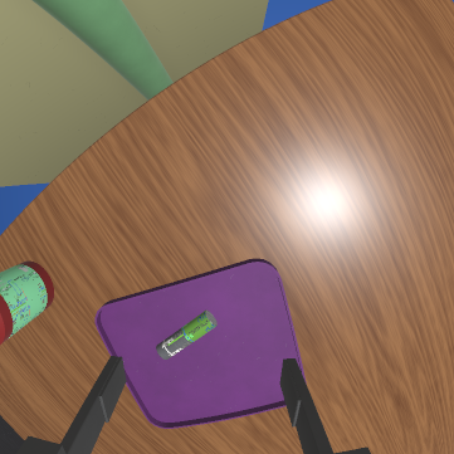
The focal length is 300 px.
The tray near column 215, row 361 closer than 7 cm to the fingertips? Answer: No
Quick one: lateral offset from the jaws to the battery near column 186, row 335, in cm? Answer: Left 1.9 cm
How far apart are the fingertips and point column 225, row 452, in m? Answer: 0.269 m
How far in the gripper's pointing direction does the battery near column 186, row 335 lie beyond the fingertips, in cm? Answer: 10.6 cm
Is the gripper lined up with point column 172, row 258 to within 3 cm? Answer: No
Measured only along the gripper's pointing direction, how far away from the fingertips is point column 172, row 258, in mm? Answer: 126 mm
